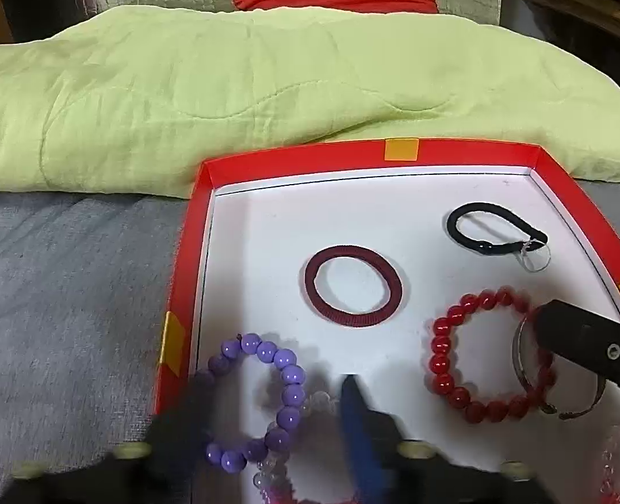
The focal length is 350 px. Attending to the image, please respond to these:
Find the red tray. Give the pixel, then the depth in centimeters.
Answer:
(523, 155), 24.1 centimeters

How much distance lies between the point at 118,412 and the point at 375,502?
0.421ft

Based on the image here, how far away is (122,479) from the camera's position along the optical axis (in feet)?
0.187

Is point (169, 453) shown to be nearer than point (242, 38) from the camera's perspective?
Yes

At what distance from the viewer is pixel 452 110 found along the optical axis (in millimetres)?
245

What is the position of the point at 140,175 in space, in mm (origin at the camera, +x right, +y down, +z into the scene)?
(-113, -55, 216)

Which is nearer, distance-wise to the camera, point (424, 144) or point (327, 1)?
point (424, 144)

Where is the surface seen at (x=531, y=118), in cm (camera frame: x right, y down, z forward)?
(18.7, -11.6, 23.9)

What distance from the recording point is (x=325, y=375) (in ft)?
0.475

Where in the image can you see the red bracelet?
(483, 354)

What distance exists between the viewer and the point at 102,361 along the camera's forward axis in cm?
15.4

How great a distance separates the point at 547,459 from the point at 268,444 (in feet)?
0.407

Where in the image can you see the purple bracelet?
(264,405)

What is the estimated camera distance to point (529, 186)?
240 millimetres

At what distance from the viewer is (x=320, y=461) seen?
0.118 m

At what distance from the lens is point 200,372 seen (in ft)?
0.485

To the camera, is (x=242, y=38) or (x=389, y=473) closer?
(x=389, y=473)

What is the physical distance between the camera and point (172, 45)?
0.230m

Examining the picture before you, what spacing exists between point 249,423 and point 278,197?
0.144 metres

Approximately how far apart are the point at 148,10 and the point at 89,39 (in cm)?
15.3
